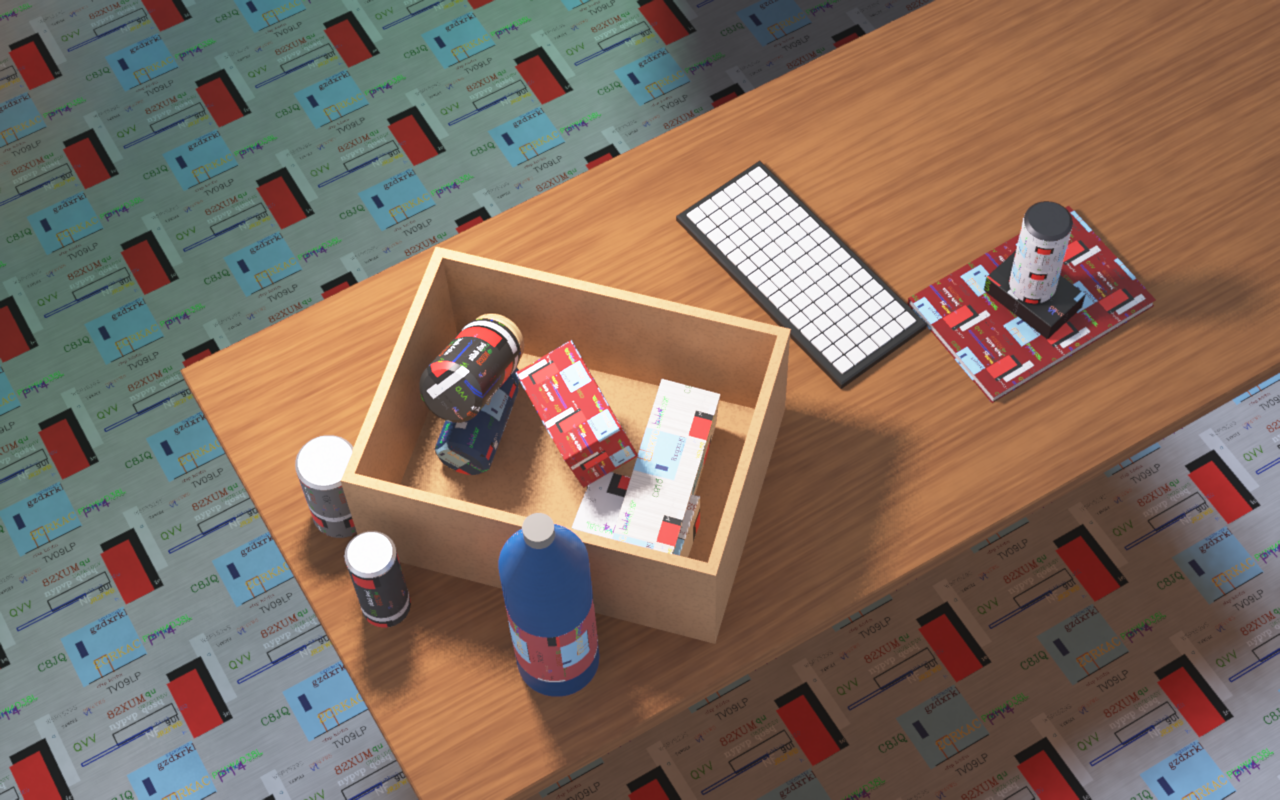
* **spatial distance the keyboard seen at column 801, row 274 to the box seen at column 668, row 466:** 0.34 m
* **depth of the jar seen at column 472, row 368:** 2.21 m
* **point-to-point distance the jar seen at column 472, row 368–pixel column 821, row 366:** 0.43 m
